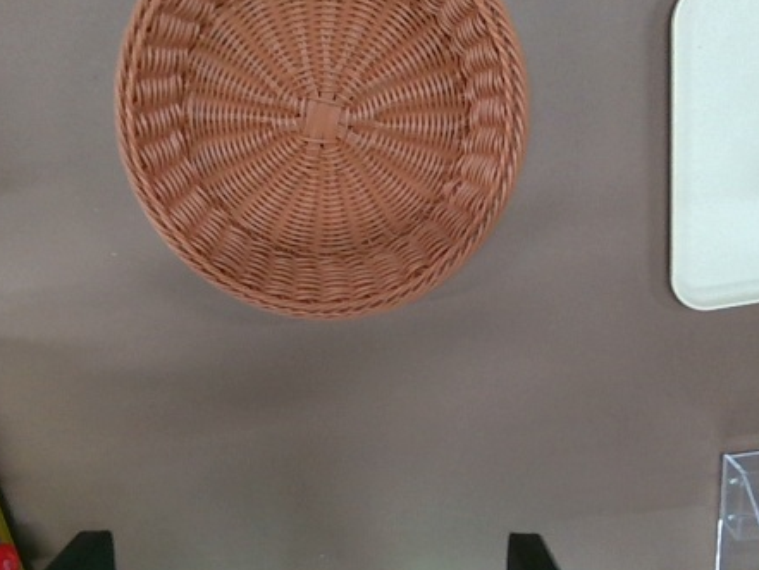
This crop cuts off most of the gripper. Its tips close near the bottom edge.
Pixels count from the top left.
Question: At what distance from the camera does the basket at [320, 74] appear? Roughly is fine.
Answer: That's 500 millimetres.

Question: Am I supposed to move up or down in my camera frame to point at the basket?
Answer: Up, in the camera frame.

